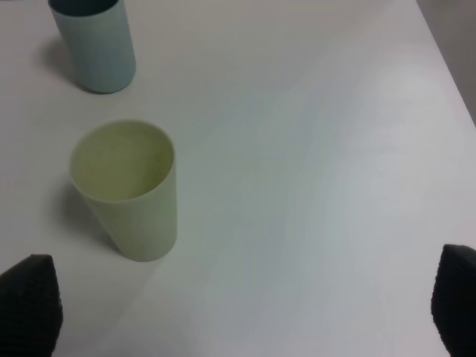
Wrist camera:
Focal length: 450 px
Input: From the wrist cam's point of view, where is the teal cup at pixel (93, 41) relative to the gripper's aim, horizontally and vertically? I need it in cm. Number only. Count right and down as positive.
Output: -13.3, -2.6
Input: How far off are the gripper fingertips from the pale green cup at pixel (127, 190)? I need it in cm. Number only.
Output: 28.4
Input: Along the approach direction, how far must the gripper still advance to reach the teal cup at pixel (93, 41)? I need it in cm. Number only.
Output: 36.6
